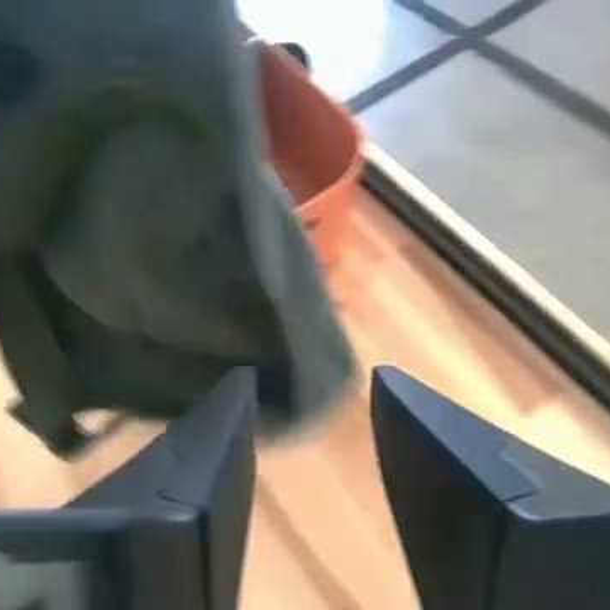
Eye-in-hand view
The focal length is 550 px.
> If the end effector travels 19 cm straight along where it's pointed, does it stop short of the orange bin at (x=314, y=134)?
yep
